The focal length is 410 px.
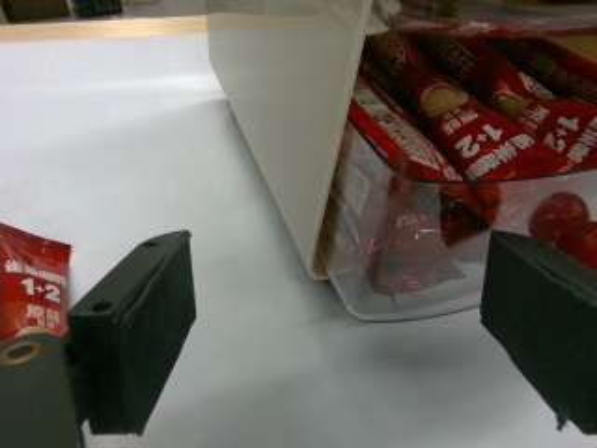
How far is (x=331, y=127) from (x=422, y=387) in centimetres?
9.5

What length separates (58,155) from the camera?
0.659ft

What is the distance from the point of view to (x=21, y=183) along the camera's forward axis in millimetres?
186

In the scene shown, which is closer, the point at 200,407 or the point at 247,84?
the point at 200,407

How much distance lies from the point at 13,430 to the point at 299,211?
0.098 metres

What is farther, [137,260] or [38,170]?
[38,170]

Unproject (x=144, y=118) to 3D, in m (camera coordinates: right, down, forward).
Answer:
(-0.086, -0.059, 0.228)

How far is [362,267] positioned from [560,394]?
0.182ft

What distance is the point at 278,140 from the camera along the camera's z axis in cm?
14.3

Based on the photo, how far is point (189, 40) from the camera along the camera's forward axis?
0.980 ft

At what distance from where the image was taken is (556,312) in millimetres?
72

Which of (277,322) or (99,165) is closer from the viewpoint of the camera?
(277,322)

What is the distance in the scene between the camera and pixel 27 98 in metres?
0.231

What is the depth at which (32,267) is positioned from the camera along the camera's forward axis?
0.454 feet

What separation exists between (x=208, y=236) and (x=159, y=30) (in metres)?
0.212

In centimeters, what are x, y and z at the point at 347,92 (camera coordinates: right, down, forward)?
(1.1, -3.0, 9.1)

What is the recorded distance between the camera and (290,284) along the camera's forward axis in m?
0.161
